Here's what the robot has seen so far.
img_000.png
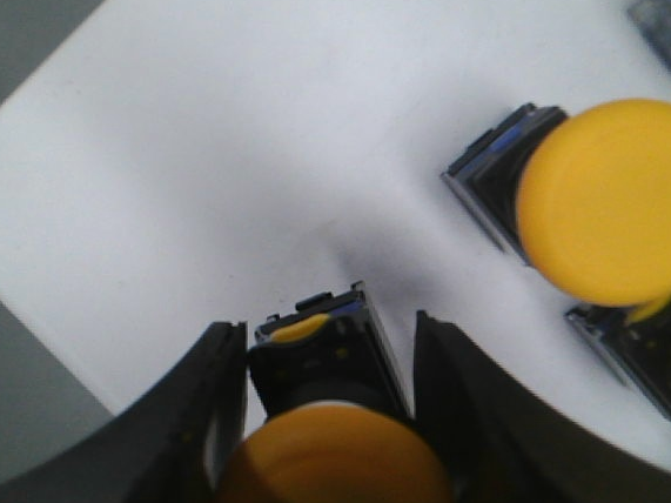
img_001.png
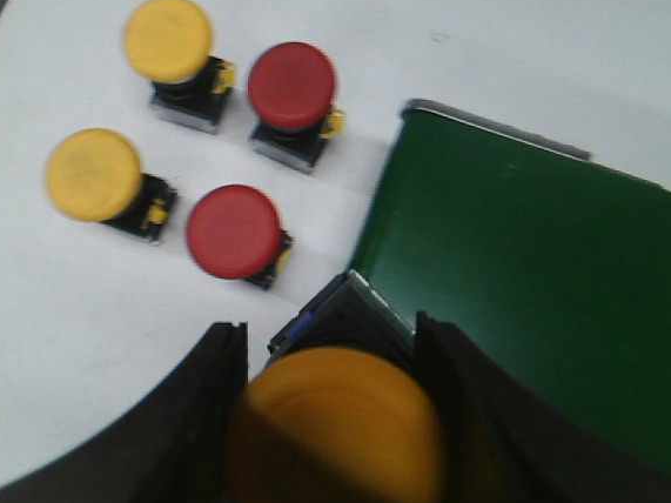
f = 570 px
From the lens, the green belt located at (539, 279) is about two hundred thirty-five millimetres away.
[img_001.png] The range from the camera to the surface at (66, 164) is two hundred twenty-eight millimetres.
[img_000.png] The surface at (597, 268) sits one hundred four millimetres from the camera.
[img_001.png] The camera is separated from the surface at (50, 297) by two hundred ninety-five millimetres.
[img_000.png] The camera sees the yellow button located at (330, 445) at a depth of ninety-one millimetres.
